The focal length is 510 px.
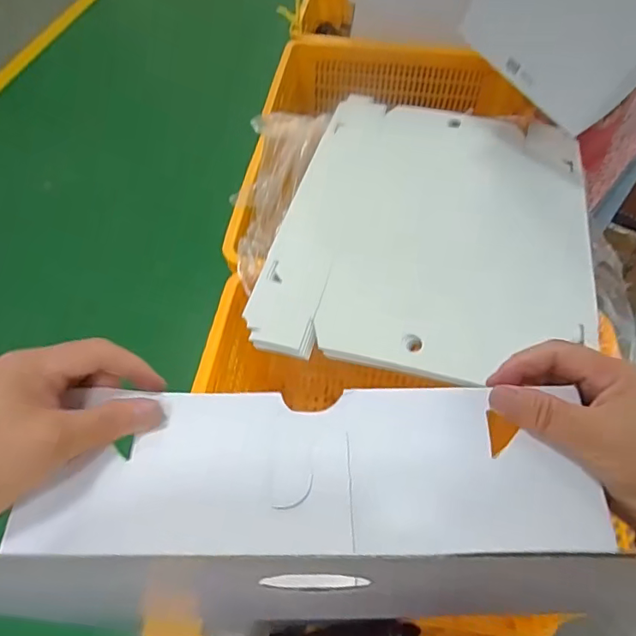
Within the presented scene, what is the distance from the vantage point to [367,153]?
106.2 cm

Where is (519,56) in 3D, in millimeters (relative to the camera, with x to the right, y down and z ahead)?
(360, -469, 917)

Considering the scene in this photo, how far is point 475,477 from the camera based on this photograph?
0.901 feet

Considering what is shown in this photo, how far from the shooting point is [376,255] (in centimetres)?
89.0

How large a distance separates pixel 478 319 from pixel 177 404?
0.609 m

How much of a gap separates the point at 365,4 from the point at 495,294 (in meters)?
1.063

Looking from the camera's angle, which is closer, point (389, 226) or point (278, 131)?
point (389, 226)

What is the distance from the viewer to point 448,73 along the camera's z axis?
1.444 m

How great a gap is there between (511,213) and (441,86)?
2.215 ft

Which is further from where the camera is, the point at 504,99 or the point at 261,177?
the point at 504,99

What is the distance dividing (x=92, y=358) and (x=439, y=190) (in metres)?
0.878

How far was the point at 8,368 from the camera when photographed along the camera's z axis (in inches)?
10.05

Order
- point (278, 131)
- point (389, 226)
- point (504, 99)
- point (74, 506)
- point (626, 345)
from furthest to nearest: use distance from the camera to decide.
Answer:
1. point (504, 99)
2. point (278, 131)
3. point (389, 226)
4. point (626, 345)
5. point (74, 506)

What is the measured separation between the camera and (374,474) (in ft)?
0.899

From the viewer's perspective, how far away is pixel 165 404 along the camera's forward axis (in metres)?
0.288

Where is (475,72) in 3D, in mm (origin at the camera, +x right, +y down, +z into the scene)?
(436, -681, 1418)

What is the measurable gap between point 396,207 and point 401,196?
0.116ft

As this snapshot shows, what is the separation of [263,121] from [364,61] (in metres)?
0.533

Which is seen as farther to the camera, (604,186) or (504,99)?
(504,99)

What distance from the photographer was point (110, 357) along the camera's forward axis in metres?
0.281

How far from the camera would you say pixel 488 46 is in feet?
3.128

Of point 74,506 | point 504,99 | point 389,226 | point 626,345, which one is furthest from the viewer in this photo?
point 504,99

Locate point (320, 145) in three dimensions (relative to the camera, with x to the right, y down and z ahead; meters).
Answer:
(0.004, -0.363, 1.074)
